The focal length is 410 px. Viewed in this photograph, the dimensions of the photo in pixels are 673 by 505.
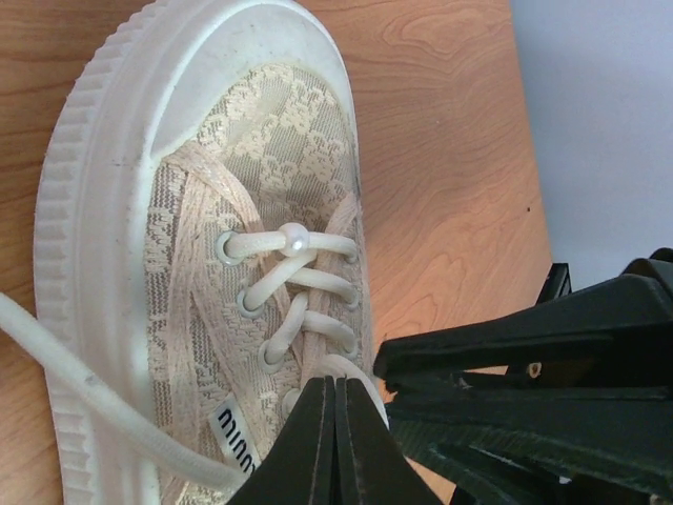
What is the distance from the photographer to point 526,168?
50.5 cm

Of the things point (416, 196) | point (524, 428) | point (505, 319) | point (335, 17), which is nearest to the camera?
point (524, 428)

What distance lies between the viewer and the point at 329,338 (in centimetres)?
12.3

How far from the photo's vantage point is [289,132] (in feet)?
0.44

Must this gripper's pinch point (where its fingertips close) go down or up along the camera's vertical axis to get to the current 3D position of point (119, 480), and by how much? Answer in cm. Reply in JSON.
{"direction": "down", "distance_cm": 1.8}

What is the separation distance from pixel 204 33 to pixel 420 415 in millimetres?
110

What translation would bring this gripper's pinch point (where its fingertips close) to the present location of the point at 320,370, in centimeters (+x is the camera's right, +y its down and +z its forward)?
(-0.4, -0.2, 1.9)

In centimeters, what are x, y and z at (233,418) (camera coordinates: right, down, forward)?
(-2.4, 3.9, 9.9)

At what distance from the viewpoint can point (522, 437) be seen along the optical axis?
92 millimetres

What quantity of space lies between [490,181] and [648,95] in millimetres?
280

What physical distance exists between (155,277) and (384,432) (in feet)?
0.20

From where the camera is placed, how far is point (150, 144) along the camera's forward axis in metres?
0.10

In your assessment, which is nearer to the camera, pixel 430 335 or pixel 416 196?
pixel 430 335

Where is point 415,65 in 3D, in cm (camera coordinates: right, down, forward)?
(6.0, -13.5, 29.3)

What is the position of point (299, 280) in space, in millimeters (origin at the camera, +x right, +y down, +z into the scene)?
(-10, 7, 119)

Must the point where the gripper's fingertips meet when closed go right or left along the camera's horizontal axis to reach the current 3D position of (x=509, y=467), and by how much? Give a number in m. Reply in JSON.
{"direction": "right", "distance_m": 0.049}

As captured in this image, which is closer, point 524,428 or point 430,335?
point 524,428

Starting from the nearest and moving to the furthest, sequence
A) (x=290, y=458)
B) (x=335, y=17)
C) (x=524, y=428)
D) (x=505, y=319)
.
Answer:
(x=290, y=458)
(x=524, y=428)
(x=505, y=319)
(x=335, y=17)

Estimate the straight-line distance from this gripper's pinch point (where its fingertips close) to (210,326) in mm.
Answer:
34

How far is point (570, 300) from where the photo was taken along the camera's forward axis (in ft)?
0.37

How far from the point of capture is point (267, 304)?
11.1cm

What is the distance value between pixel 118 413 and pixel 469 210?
0.32 m

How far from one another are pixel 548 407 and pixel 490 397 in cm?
1.2

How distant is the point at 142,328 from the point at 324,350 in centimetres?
5.1

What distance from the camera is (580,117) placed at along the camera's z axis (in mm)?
547

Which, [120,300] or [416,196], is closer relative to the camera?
[120,300]

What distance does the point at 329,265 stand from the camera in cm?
12.8
